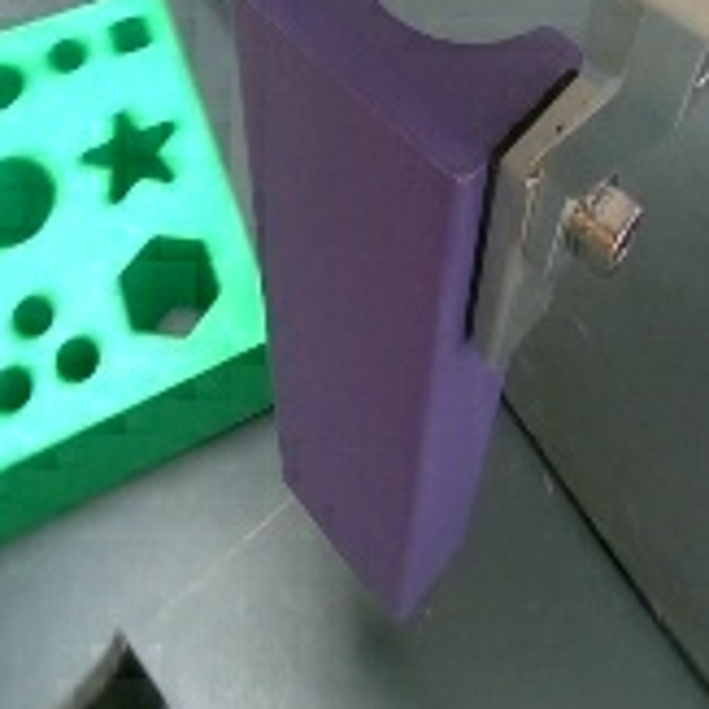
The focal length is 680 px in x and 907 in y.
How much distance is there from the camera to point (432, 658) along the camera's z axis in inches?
12.74

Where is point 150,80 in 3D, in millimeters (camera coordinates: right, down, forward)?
(-123, -124, 405)

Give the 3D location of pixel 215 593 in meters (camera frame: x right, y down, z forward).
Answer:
(-0.068, 0.087, 0.332)

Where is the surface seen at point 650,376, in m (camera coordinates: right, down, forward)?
(0.143, 0.008, 0.328)

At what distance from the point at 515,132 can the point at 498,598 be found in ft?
0.84

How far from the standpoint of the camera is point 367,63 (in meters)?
0.12

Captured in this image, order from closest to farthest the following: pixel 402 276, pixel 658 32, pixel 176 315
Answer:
1. pixel 658 32
2. pixel 402 276
3. pixel 176 315

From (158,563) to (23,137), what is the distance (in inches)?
7.82

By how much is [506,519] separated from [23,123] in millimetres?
317

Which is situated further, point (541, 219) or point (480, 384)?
point (480, 384)

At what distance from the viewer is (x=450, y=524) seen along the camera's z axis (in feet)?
0.71

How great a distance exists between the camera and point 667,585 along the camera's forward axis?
324 mm

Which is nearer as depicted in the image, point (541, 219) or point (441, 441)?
point (541, 219)

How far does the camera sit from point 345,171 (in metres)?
0.13

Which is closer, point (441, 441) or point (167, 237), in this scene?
point (441, 441)

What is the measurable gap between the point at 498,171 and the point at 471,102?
1.2cm

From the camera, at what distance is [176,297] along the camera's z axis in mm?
392

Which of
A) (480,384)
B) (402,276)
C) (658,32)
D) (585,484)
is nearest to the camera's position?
(658,32)

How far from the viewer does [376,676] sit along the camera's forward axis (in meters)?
0.32

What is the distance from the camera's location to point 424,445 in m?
0.16

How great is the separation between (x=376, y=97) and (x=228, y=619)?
257mm

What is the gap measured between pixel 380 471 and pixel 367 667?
16.1 centimetres

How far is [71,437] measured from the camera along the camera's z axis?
31.1cm
